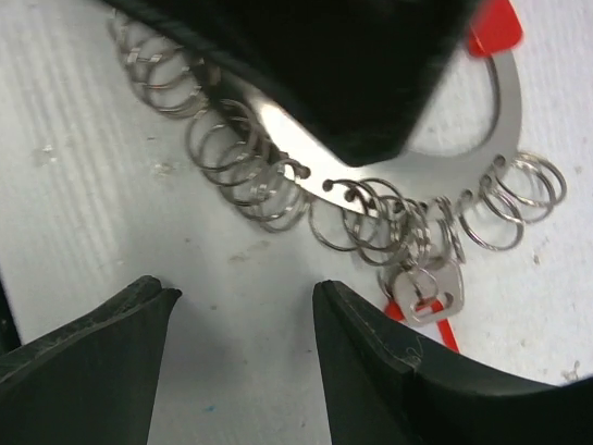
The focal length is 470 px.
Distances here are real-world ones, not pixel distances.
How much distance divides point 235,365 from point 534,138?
0.127m

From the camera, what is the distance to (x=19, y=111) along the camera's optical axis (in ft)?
0.449

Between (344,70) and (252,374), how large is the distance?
0.115 m

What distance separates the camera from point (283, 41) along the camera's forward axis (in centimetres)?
6.6

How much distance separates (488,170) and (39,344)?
14.5 centimetres

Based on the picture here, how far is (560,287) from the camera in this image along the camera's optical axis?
6.89 inches

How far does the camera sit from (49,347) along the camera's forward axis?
83 millimetres

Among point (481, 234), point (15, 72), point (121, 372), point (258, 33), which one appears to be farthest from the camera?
point (481, 234)

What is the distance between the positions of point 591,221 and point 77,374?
6.83 inches

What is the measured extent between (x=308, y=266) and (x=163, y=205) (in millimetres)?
51

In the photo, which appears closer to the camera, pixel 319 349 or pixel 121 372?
pixel 121 372

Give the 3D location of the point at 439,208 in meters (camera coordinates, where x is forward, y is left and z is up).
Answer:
(0.164, -0.047, 0.005)

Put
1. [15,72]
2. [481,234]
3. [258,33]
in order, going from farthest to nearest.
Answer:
[481,234] → [15,72] → [258,33]

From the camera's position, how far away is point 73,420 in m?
0.072

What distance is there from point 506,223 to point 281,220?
0.256 feet

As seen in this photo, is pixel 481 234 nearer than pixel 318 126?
No

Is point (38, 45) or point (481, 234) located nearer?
point (38, 45)

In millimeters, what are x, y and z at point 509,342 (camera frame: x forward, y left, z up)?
(173, -74, -42)

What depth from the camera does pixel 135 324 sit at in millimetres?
113

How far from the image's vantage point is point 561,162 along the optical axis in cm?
17.2

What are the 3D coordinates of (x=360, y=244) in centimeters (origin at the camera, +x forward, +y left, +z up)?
(15.9, -2.1, -0.7)

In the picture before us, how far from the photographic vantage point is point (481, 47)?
0.527 feet

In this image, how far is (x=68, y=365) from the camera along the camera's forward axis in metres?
0.075
